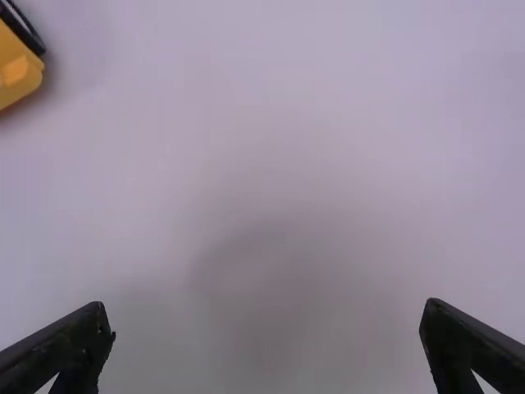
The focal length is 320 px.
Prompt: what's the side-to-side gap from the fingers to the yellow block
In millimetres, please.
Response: left 81

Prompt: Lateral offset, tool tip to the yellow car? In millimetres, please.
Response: left 79

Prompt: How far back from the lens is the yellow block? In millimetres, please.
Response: 105

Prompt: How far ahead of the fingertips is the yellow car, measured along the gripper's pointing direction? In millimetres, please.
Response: 44

